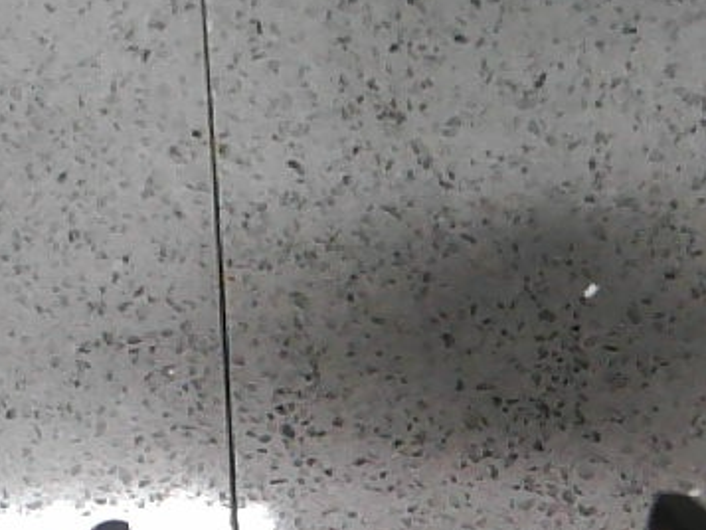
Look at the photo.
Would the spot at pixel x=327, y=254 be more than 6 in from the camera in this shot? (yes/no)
Yes.
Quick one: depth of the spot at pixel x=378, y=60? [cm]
Around 23.5 cm.
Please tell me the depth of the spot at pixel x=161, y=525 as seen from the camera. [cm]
Around 22.8 cm.
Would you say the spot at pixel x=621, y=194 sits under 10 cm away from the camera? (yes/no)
No.
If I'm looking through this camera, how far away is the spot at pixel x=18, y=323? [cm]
Around 22.9 cm.
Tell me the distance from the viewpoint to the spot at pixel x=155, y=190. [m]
Around 0.232 m.
